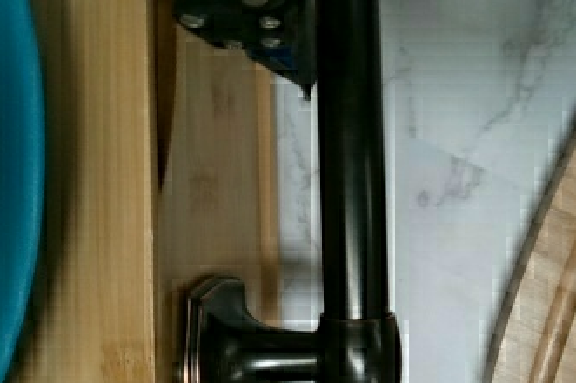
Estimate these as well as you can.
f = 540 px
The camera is 26 centimetres above the counter.
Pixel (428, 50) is 0 centimetres above the counter.
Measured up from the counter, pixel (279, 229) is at 0 centimetres.
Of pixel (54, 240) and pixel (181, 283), pixel (54, 240) is higher.
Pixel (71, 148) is 13 centimetres above the counter.
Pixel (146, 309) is 13 centimetres above the counter.
